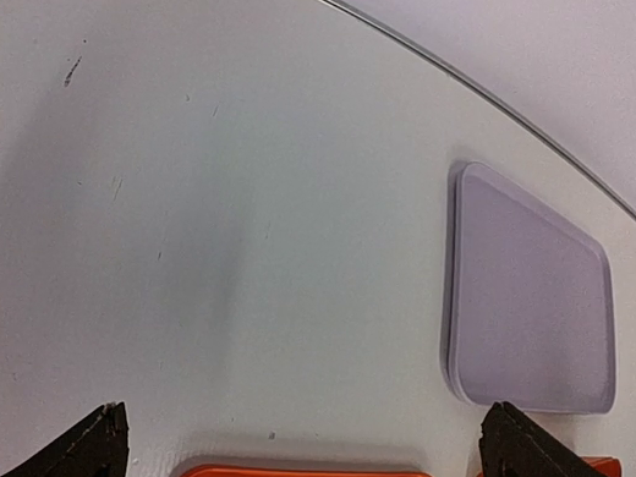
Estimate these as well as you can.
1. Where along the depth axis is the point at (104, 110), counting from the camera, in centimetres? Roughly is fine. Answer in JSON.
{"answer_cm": 23}
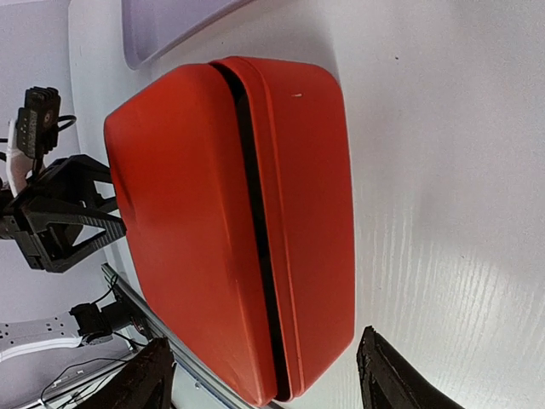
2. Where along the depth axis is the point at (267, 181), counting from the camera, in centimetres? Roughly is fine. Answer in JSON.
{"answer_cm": 11}
